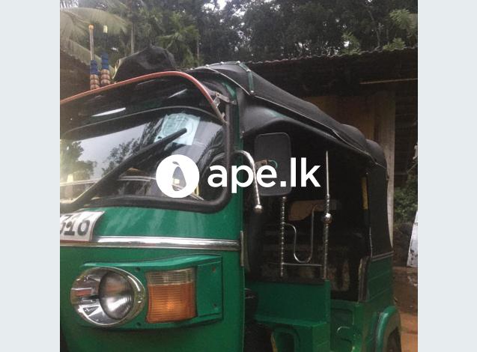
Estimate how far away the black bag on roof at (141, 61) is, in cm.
218.6
